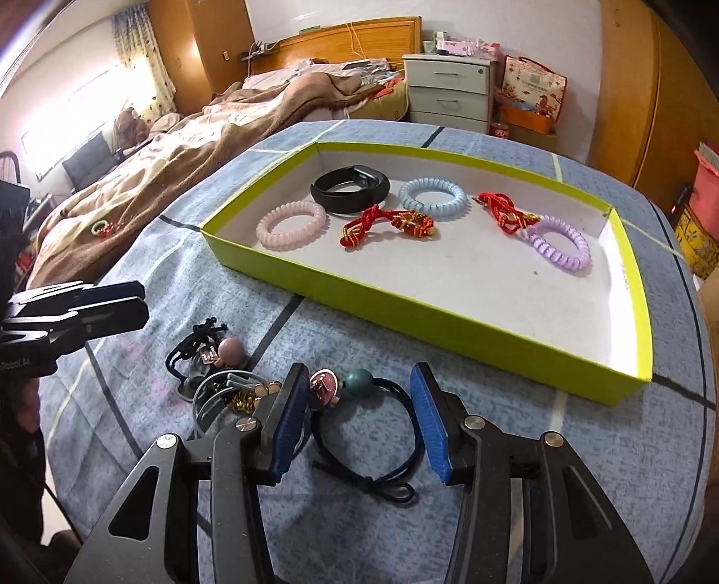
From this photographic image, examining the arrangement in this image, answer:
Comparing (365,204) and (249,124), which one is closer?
(365,204)

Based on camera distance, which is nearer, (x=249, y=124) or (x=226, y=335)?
(x=226, y=335)

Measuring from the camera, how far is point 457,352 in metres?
0.122

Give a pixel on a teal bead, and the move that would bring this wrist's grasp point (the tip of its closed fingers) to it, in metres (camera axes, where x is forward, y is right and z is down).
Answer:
(359, 382), offset (-0.013, 0.000, -0.001)

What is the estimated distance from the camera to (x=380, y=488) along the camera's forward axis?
9.5 centimetres

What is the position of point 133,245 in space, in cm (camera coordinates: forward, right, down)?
(23.8, -26.0, -6.5)

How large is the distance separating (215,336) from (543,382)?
17.8cm

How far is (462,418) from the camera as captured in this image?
0.258ft

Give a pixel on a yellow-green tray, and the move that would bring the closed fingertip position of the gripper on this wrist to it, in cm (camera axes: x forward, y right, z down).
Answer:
(405, 311), offset (-1.3, 1.9, -3.3)

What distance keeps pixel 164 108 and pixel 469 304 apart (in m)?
2.966

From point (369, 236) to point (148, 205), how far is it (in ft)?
1.912

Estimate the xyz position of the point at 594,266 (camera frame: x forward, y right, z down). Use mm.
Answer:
(143, 170, -26)

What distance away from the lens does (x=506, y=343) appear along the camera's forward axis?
0.323 feet

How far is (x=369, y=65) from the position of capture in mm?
1098

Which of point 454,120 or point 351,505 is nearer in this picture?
point 351,505

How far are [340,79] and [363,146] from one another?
1.217 m

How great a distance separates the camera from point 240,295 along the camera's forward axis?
169mm

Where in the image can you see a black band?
(350, 189)

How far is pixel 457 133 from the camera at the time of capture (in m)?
0.290

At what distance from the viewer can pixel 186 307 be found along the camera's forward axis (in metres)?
0.171
